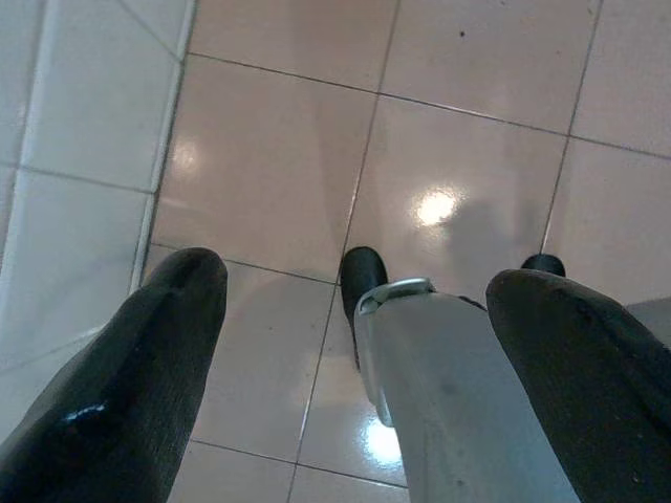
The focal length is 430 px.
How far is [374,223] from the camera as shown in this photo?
64.0 centimetres

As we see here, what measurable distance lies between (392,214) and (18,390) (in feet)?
1.627

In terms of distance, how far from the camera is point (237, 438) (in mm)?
667

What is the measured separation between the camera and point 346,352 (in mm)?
651

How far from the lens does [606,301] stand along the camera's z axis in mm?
77

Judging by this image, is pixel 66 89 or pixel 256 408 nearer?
pixel 66 89

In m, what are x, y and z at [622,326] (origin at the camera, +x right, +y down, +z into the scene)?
(0.046, 0.012, 0.070)

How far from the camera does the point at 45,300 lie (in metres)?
0.439

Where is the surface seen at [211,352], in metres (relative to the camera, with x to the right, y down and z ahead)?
(-0.028, 0.022, 0.095)

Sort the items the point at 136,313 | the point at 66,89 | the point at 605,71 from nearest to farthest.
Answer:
the point at 136,313 → the point at 66,89 → the point at 605,71

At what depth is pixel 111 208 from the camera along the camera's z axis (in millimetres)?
530

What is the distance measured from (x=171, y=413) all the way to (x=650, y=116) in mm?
763

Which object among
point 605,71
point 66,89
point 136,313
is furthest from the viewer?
point 605,71

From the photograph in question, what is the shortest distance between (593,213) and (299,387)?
0.514 meters

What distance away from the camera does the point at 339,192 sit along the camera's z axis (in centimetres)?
63.8

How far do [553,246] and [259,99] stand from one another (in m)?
0.487

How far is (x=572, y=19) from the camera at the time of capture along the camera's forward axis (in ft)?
2.006

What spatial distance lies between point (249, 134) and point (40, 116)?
29.3 cm

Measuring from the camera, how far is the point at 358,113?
0.630m

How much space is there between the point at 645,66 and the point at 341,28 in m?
0.442

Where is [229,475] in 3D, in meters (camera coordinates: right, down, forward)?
(-0.173, 0.350, 0.670)

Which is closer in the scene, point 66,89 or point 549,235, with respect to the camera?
point 66,89
